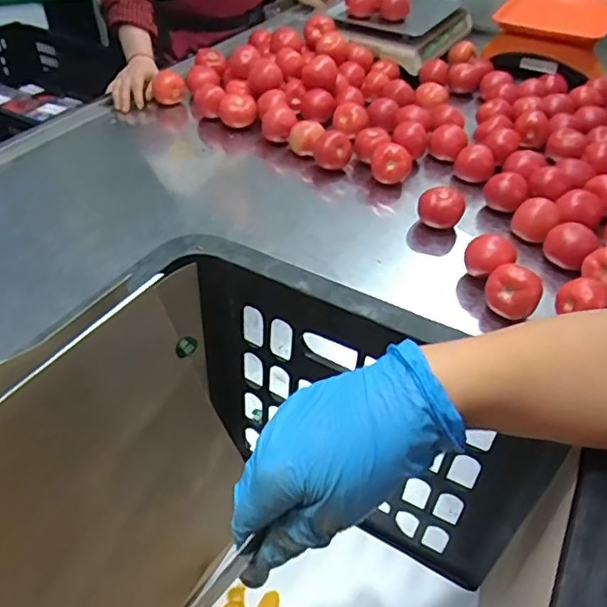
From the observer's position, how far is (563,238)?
2.560 ft

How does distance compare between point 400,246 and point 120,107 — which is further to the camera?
point 120,107

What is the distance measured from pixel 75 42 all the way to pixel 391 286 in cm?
166.9

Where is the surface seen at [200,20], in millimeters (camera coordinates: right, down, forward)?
(-240, -660, 1329)

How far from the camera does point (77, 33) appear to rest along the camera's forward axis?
1.914 metres

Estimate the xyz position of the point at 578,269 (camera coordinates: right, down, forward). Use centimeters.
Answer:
(37.8, -4.6, 78.2)

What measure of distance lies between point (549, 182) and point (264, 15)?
895 mm

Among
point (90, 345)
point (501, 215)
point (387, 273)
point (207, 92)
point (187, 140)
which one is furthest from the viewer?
point (187, 140)

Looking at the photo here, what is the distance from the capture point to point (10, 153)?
100.0cm

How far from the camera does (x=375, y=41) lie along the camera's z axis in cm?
118.1

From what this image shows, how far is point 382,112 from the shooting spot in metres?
1.053

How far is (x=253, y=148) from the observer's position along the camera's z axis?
1.076 m

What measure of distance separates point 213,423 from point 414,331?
0.565ft

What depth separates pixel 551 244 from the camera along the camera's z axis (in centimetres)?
79.3

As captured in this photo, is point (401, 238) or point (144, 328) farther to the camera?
point (401, 238)

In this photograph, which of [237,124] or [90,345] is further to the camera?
[237,124]

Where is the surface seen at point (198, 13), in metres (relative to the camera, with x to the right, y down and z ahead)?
(-0.243, -0.673, 1.318)

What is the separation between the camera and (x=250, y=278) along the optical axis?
419 mm

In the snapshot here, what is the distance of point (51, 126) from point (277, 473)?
39.91 inches

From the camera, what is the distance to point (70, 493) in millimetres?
359

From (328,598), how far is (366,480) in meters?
0.278

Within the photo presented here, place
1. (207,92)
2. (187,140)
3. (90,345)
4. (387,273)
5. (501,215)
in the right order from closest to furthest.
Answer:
(90,345), (387,273), (501,215), (207,92), (187,140)

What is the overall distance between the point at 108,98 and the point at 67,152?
0.627 ft
